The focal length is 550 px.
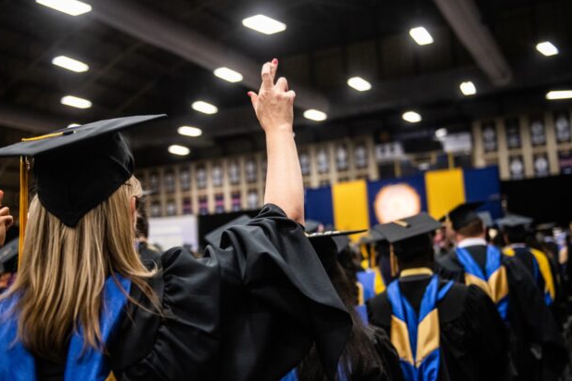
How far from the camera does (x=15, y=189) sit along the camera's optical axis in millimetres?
18540

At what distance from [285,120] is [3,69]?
14858 millimetres

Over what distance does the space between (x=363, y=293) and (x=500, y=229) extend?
12.4ft

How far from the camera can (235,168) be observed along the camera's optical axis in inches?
768

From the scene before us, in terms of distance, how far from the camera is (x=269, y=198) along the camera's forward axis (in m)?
1.29

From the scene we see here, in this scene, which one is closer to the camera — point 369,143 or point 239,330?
point 239,330

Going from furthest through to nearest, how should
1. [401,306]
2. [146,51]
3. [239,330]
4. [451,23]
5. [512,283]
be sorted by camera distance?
[146,51], [451,23], [512,283], [401,306], [239,330]

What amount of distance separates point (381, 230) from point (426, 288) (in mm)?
546

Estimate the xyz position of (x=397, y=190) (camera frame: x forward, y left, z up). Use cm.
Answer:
(1362, -275, 0)

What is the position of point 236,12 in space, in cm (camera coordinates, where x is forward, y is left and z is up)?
(1393, 124, 450)

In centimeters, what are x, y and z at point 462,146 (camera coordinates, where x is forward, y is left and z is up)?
(1539, -491, 124)

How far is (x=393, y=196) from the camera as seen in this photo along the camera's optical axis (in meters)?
13.6

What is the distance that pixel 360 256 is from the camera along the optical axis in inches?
264

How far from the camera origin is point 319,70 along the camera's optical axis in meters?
17.1

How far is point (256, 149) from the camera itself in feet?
62.3

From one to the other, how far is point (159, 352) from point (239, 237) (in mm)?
286

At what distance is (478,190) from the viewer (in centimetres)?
1276

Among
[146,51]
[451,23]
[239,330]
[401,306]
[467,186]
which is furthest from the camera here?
[146,51]

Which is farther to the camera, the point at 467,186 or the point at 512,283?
the point at 467,186

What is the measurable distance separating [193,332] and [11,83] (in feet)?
49.9

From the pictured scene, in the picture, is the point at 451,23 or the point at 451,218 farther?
the point at 451,23

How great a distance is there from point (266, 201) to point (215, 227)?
51.3 feet

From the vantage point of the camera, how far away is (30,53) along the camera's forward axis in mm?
13624
